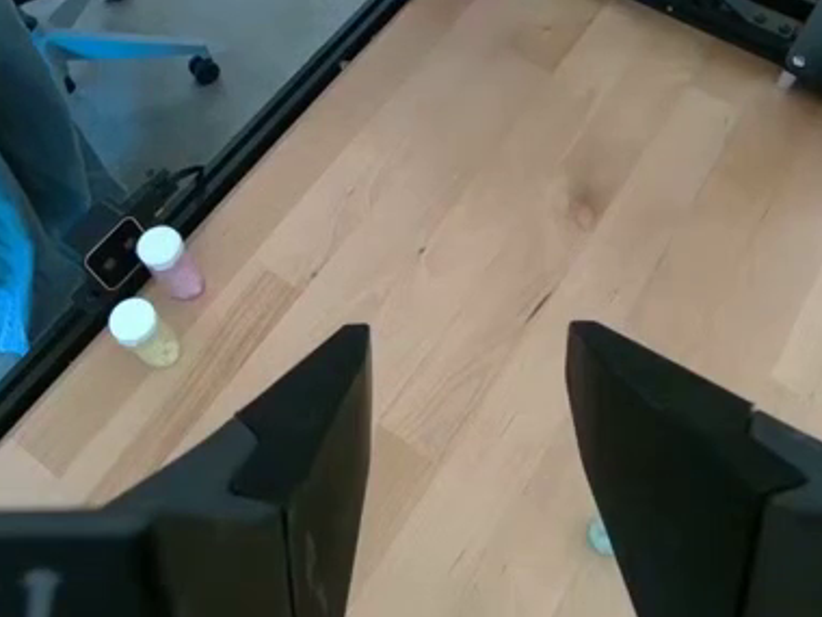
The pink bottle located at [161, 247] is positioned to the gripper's left.
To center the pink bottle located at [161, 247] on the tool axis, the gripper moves 16.4 cm left and 10.2 cm down.
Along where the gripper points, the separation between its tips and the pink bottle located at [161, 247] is 30.1 cm.
